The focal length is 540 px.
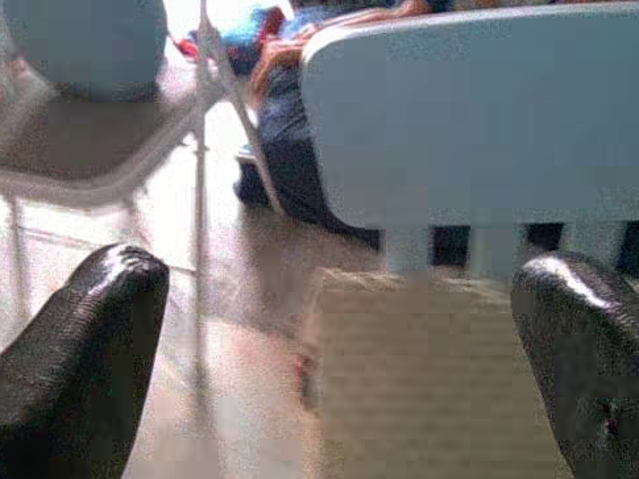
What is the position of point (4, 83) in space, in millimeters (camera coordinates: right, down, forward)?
(-521, -258, 872)

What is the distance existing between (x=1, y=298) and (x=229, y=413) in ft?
1.832

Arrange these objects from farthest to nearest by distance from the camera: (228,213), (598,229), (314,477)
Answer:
(228,213) → (598,229) → (314,477)

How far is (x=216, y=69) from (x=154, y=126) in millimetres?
145

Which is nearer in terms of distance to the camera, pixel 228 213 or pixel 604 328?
pixel 604 328

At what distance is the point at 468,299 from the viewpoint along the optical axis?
1.601ft

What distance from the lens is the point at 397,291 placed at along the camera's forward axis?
493mm

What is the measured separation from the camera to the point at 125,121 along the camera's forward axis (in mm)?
779

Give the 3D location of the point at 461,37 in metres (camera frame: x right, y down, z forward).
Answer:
(0.109, -0.154, 0.413)

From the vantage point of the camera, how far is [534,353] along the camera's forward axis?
9.6cm

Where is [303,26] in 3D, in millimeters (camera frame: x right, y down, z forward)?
(-36, -481, 1218)

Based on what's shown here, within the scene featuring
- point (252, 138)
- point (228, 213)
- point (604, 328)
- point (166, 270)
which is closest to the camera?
point (604, 328)

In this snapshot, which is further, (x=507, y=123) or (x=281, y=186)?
(x=281, y=186)

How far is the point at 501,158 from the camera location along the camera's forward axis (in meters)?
0.465

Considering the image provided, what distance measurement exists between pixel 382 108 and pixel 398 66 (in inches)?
1.42

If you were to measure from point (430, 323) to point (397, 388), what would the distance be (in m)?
0.070

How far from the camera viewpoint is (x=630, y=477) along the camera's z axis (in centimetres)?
6.8

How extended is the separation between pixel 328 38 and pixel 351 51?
2.0 cm

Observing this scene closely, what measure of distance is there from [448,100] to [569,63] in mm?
94

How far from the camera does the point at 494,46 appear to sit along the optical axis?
1.363 feet

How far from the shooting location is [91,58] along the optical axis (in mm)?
796

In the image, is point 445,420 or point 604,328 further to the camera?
point 445,420

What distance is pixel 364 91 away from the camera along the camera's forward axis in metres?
0.439
